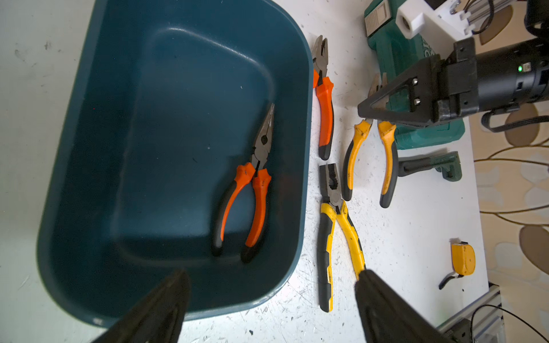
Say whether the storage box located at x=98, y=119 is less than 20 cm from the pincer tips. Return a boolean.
True
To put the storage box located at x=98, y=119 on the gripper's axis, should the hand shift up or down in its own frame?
Up
